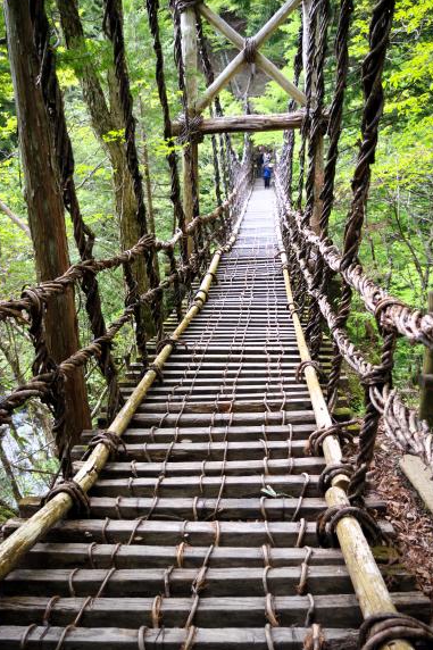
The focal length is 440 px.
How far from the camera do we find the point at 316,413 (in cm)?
226

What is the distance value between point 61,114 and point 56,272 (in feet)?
4.66

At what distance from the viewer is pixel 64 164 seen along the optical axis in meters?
2.07

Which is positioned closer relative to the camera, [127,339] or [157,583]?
[157,583]

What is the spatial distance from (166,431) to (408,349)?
704 centimetres

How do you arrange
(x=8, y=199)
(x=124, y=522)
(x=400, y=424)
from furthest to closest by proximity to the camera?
(x=8, y=199), (x=124, y=522), (x=400, y=424)

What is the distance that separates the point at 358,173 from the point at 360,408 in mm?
4745

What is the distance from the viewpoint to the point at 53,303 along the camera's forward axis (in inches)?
127

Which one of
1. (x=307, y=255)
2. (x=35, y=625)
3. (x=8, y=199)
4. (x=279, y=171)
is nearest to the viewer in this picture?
(x=35, y=625)

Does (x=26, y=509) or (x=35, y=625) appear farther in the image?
(x=26, y=509)

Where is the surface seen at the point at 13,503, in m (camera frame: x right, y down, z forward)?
(-2.99, 2.63, 6.44)

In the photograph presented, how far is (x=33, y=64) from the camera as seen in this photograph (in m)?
2.97

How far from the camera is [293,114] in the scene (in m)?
7.38

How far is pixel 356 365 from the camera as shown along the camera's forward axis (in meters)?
1.54

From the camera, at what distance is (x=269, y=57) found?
22.0 metres

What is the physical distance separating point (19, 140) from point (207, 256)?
4.69 meters

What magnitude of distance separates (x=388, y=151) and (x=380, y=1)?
22.3ft

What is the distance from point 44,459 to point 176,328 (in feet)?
15.7

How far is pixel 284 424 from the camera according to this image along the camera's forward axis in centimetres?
236

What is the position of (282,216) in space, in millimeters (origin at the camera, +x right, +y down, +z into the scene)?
(1383, -2277, 9104)

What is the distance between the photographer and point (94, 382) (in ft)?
27.7

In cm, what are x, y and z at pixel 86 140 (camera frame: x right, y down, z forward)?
(-260, -370, 872)

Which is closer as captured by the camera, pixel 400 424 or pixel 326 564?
pixel 400 424
